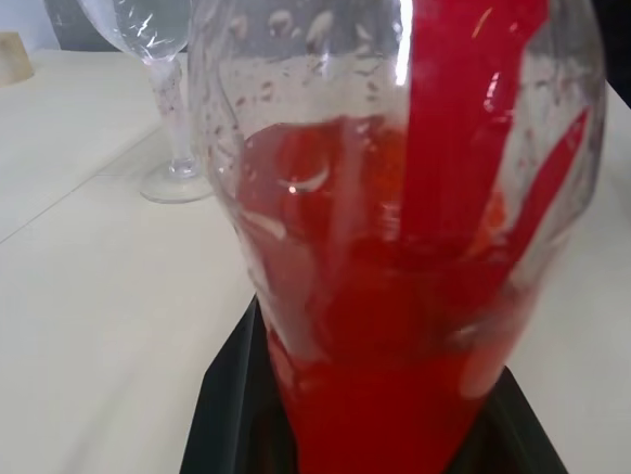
Let me check the distance from the point at <162, 310> to the point at <607, 208>. Answer in millimetres.
About 242 mm
Let me check the distance from the point at <456, 456> to the point at <133, 372>. Answer in millimetres.
About 147 mm
Let me check the distance from the point at <105, 425> to the point at <95, 205>. Answer in millimetres.
About 174 mm
Which is nearer to the camera, would you say: the point at <607, 208> or the point at <162, 310>?
The point at <162, 310>
